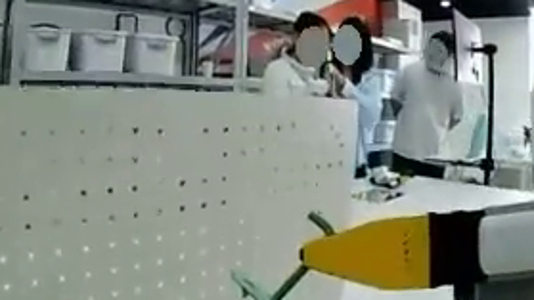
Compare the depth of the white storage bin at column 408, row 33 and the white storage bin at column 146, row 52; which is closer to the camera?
The white storage bin at column 146, row 52
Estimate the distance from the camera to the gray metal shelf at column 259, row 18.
122.4 inches
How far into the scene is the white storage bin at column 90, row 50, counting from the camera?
85.0 inches
